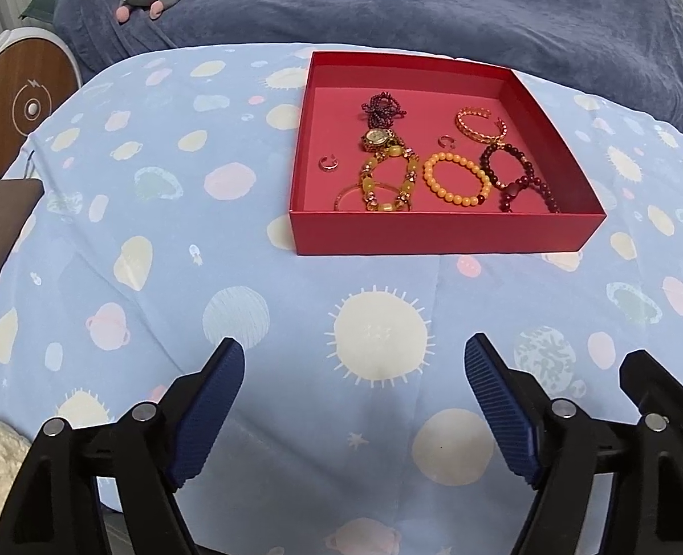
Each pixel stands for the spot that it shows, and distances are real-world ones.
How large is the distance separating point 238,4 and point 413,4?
48.0cm

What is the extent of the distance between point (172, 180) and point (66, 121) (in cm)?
29.5

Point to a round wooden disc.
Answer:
(28, 109)

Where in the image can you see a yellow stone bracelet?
(390, 185)

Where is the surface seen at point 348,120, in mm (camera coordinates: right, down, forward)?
(6, -162, 337)

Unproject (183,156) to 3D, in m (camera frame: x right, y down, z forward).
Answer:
(-0.159, -0.118, 0.311)

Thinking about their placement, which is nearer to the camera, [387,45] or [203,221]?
[203,221]

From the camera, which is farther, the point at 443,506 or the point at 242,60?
the point at 242,60

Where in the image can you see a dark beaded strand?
(384, 106)

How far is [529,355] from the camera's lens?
0.701 feet

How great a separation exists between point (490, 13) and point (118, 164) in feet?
3.157

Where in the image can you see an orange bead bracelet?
(457, 179)

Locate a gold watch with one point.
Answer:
[378,137]

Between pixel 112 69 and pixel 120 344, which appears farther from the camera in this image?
pixel 112 69

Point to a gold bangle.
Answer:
(480, 125)

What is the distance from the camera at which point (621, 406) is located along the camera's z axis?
7.39 inches

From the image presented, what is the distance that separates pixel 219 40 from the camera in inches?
29.83

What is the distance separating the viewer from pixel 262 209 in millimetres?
275

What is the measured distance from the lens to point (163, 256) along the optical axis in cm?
25.0

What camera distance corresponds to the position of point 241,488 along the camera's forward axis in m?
0.172

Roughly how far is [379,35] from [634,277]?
2.637 ft

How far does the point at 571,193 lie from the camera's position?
25.8 cm

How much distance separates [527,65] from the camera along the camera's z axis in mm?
717
